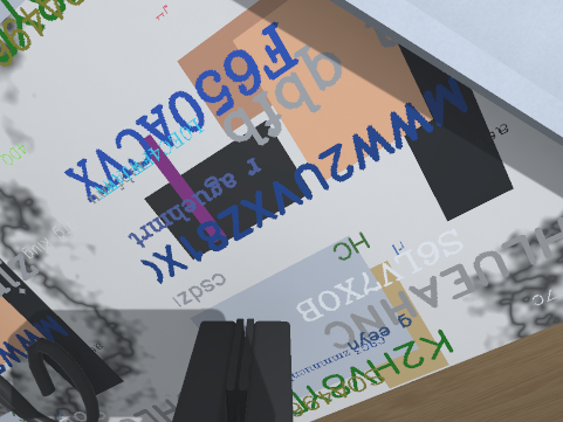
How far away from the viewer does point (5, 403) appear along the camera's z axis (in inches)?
6.11

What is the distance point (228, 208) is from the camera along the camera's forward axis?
122mm

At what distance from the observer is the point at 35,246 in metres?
0.131

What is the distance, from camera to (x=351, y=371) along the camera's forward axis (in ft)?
0.473

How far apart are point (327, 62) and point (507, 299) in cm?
10.1

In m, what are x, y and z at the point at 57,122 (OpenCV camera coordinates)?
(-0.067, -0.027, 0.114)

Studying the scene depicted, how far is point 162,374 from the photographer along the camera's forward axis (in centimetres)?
15.1

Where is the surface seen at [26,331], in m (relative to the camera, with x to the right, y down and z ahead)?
(-0.099, 0.047, 0.146)

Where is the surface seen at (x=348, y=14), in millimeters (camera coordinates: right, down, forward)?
(18, -52, 99)

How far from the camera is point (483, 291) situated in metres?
0.128

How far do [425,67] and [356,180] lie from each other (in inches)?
1.44

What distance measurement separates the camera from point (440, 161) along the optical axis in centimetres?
11.2

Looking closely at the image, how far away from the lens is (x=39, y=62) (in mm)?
108

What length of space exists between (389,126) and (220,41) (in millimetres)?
53

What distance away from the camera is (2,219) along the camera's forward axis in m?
0.128
